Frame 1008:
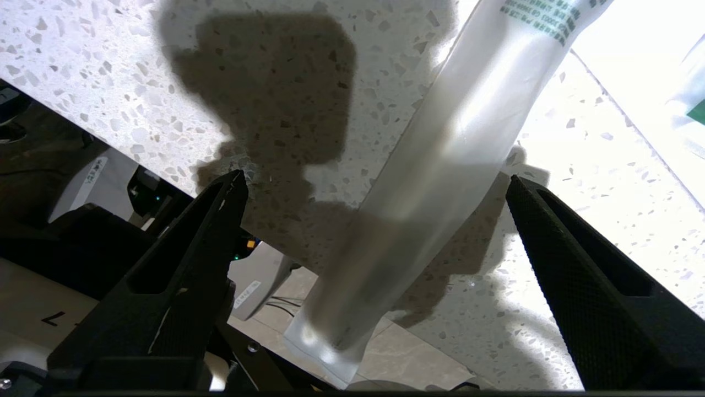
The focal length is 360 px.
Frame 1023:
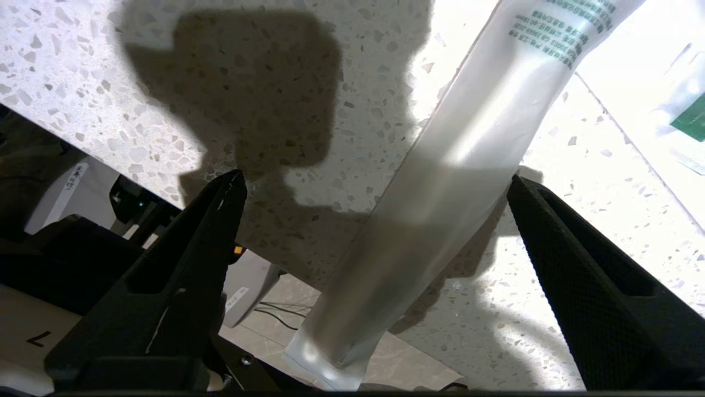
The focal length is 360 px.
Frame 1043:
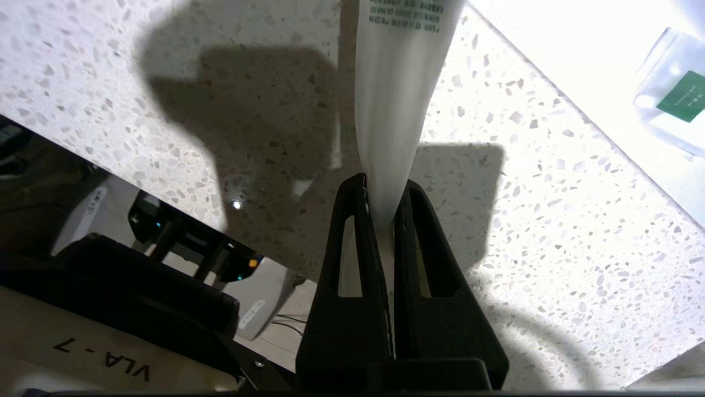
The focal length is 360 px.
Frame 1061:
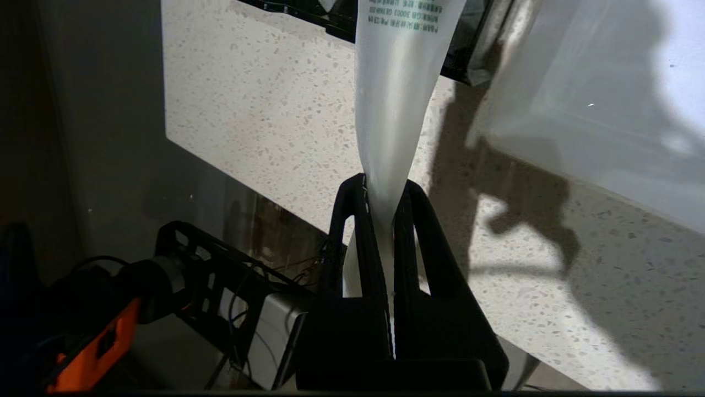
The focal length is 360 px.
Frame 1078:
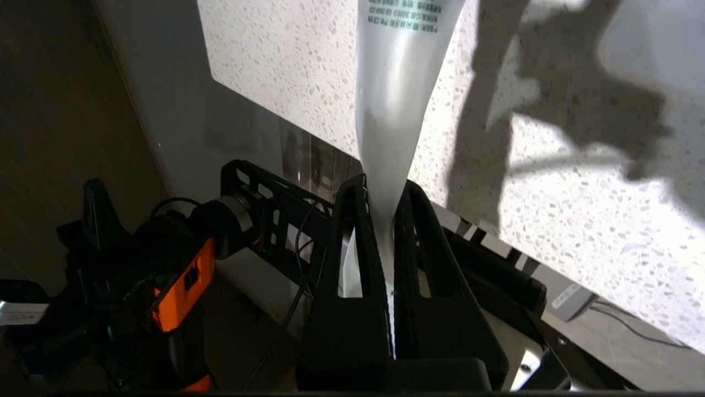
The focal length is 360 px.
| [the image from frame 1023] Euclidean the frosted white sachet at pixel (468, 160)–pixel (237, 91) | 3 in |
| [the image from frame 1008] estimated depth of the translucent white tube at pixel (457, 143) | 5 in |
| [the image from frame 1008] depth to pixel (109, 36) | 4 in |
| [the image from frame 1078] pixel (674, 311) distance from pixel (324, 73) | 11 in |
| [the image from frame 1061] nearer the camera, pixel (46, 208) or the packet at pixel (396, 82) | The packet at pixel (396, 82) |
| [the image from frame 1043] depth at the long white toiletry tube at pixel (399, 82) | 4 in |
